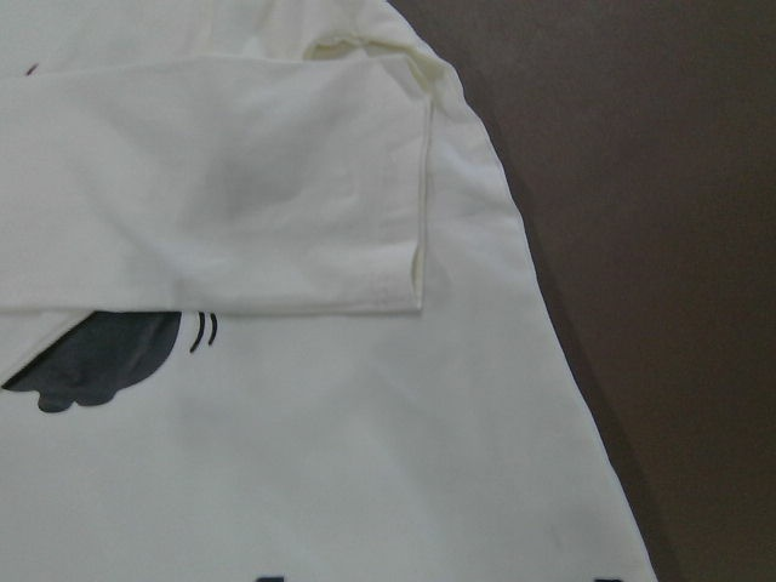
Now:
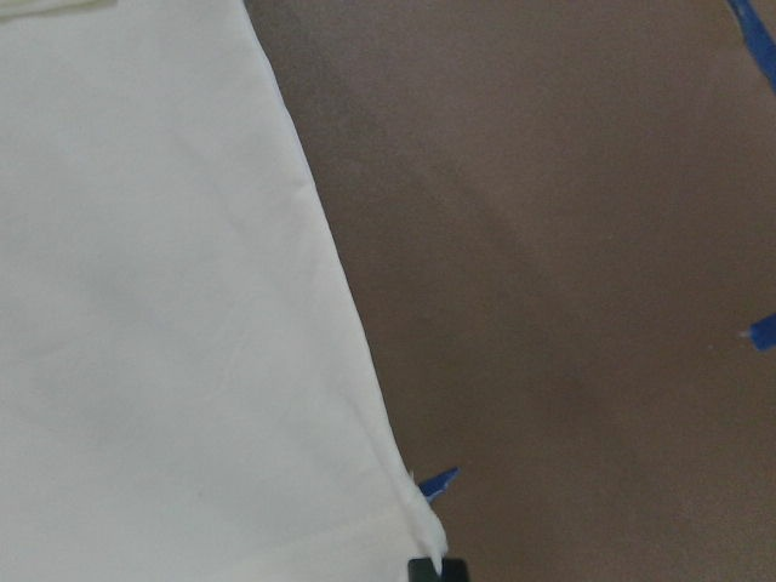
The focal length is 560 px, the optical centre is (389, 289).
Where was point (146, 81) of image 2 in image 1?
[443, 399]
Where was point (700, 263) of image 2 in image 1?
out of view
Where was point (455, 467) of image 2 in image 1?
out of view
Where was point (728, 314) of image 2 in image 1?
out of view
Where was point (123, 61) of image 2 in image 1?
[420, 375]
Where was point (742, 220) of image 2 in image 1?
out of view
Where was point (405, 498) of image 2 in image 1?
out of view
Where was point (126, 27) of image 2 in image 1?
[424, 340]
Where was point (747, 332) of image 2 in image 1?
out of view
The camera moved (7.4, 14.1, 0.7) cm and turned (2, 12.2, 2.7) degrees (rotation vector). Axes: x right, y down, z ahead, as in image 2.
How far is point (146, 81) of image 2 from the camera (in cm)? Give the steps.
Same point in image 1: (443, 399)
Lens distortion: small
With the camera's turn undone = (443, 399) rotated by (-2, -12.2, -2.7) degrees = (329, 420)
Disparity in y = 420 − 81 = 339 px
Pixels from centre = 420 − 289 = 131 px
Depth = (focal length × move down − pixels from centre × move ahead) / disparity = (560 × 14.1 − 131 × 0.7) / 339 = (7896 − 91.7) / 339 = 7804.3 / 339 = 23.0 cm
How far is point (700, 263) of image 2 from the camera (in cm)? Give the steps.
Same point in image 1: out of view, so can't triangulate
Estimated depth ≈ 20.9 cm
